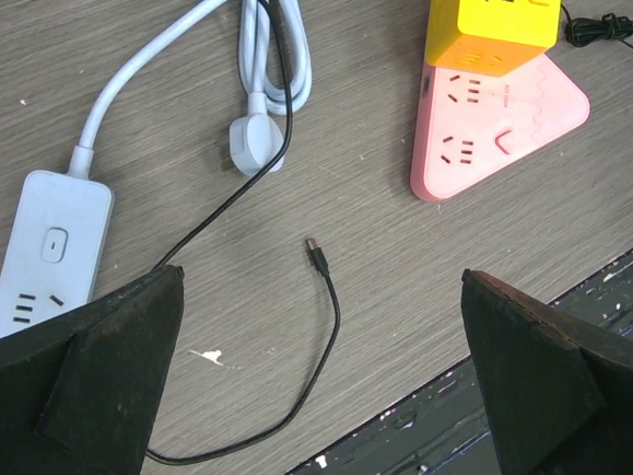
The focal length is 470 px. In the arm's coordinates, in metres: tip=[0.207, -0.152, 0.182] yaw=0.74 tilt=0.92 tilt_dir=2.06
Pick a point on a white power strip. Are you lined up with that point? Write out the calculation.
White power strip: at (67, 204)
Where the gripper would land if lowered straight down: (245, 247)
Gap right in the picture ≈ -0.100 m
Gap up in the picture ≈ 0.026 m
Picture right, in the arm's axes = (cos(yaw), sin(yaw)) = (cos(0.74), sin(0.74)) = (0.738, 0.674)
Picture up, in the arm's axes = (-sin(yaw), cos(yaw)) = (-0.674, 0.738)
Move = gap right · picture right + gap up · picture up = -0.100 · (0.738, 0.674) + 0.026 · (-0.674, 0.738) = (-0.091, -0.048) m
New position = tip + move = (0.207, -0.152) + (-0.091, -0.048) = (0.116, -0.200) m
Length of the move = √((-0.091)² + (-0.048)²) = 0.103 m
Lined up (within 0.02 m)? 0.103 ≥ 0.02, so no
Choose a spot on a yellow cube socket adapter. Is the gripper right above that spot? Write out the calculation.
Yellow cube socket adapter: at (494, 9)
Where the gripper would land if lowered straight down: (245, 247)
Gap right in the picture ≈ 0.123 m
Gap up in the picture ≈ 0.134 m
Picture right, in the arm's axes = (cos(yaw), sin(yaw)) = (cos(0.74), sin(0.74)) = (0.738, 0.674)
Picture up, in the arm's axes = (-sin(yaw), cos(yaw)) = (-0.674, 0.738)
Move = gap right · picture right + gap up · picture up = 0.123 · (0.738, 0.674) + 0.134 · (-0.674, 0.738) = (0.000, 0.182) m
New position = tip + move = (0.207, -0.152) + (0.000, 0.182) = (0.207, 0.030) m
Length of the move = √(0.000² + 0.182²) = 0.182 m
Lined up (within 0.02 m)? 0.182 ≥ 0.02, so no
